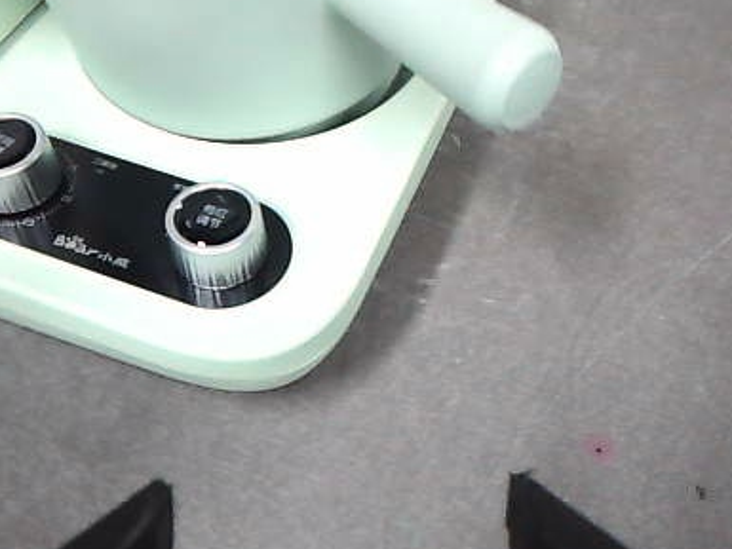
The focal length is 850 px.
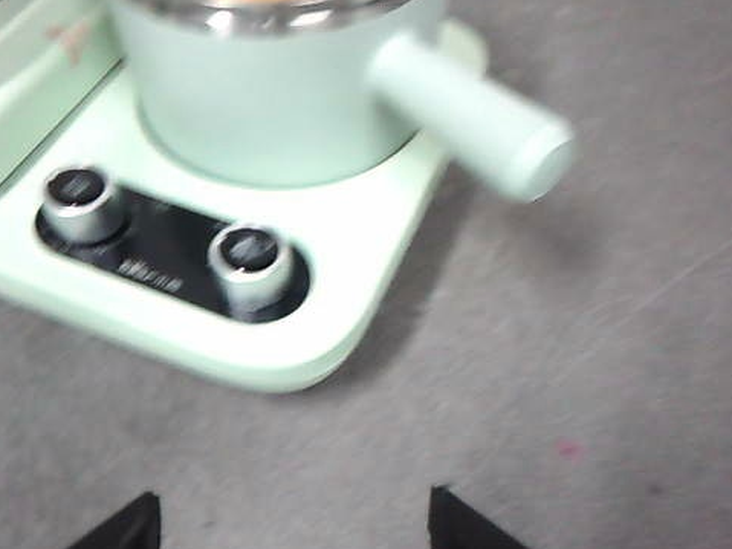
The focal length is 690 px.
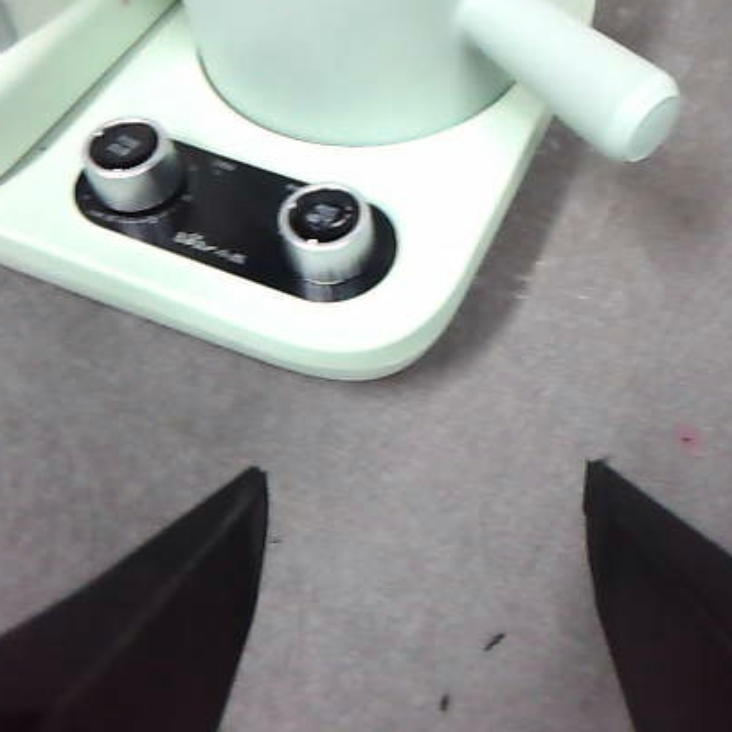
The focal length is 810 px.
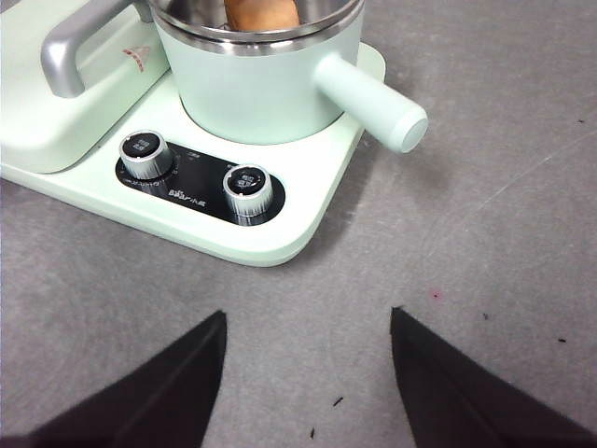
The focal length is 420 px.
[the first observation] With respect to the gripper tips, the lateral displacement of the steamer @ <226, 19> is 3.6 centimetres left.
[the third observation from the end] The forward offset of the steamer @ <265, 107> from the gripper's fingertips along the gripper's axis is 19.9 centimetres.
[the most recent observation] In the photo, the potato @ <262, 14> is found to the left of the gripper.
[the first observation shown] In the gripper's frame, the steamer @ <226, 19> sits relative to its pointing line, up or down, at 5.6 centimetres up.
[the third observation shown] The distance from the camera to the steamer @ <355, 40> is 29.1 centimetres.
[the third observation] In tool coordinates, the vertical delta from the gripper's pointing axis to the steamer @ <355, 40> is 5.3 centimetres up.
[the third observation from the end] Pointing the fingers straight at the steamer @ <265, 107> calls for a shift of 1.1 centimetres left and 6.1 centimetres up.
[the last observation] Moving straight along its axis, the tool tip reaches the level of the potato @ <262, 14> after 22.9 centimetres.
